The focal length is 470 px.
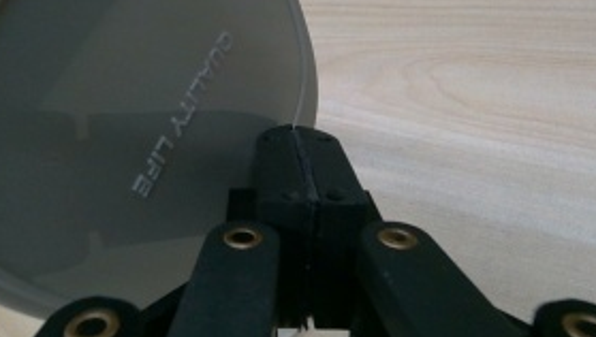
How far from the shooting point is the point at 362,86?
9.69 inches

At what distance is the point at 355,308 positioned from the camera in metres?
0.082

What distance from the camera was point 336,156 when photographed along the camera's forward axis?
0.318ft

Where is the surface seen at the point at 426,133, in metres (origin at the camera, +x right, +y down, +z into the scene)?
(0.059, -0.017, 0.221)

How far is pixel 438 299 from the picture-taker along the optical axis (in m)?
0.062

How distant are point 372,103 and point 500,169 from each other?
0.068 meters

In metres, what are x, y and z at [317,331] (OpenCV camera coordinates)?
(0.007, 0.066, 0.196)

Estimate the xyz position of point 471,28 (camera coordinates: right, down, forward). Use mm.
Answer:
(87, -71, 239)

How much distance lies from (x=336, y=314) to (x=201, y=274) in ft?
0.102

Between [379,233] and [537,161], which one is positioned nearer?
[379,233]

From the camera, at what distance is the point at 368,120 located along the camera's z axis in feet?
0.771

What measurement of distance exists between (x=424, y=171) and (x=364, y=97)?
0.053 metres

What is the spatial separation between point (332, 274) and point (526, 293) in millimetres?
125

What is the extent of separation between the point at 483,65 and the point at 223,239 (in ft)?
0.637

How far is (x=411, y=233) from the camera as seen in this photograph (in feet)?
0.251

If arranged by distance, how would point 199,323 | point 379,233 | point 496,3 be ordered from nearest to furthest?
point 199,323 → point 379,233 → point 496,3

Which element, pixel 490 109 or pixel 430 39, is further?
pixel 430 39

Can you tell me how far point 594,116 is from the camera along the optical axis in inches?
7.83

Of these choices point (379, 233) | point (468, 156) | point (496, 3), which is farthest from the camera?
point (496, 3)

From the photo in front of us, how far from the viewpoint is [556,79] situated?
0.693 ft

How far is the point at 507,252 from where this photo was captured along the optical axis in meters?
0.187
